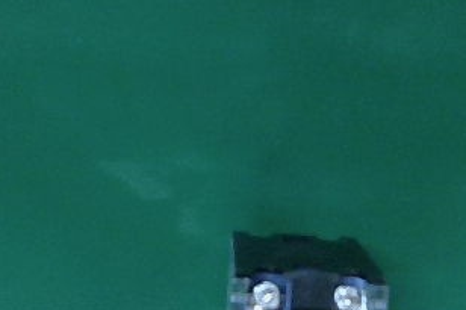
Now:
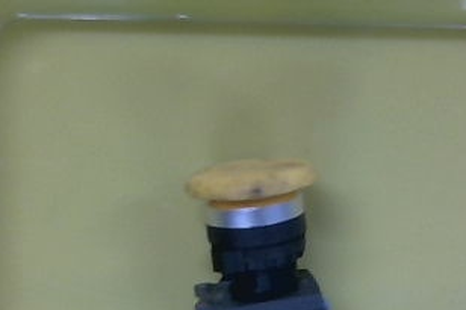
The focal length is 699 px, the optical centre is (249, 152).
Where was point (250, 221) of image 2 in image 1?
out of view
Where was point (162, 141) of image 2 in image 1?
out of view
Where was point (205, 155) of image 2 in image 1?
out of view
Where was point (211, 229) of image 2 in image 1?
out of view
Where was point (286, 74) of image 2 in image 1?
out of view
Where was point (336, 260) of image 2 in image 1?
out of view
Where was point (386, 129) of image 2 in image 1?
out of view
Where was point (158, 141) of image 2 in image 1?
out of view
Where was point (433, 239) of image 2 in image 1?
out of view
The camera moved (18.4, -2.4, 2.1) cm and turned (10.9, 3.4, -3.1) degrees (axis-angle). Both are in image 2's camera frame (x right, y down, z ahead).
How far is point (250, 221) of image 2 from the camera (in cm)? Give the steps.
Same point in image 1: out of view, so can't triangulate
Depth ≈ 19.4 cm
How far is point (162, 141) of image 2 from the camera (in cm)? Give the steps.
Same point in image 1: out of view, so can't triangulate
Depth ≈ 22.2 cm
